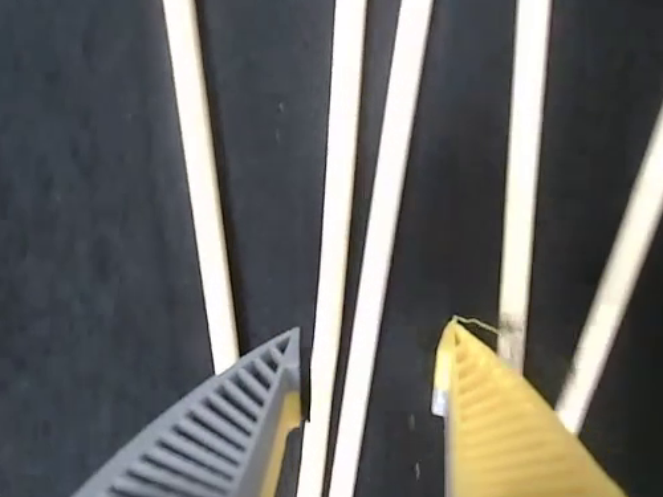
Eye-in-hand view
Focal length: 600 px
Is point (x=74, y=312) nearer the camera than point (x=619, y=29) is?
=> no
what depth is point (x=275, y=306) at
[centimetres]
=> 13.5
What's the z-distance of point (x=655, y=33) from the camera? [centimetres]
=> 11.0
